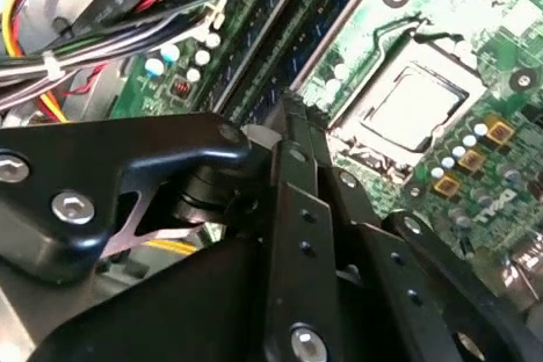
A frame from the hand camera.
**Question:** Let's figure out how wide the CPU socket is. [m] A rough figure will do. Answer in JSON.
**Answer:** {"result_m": 0.05}

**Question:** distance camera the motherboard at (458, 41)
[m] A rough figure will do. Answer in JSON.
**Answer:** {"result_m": 0.20}

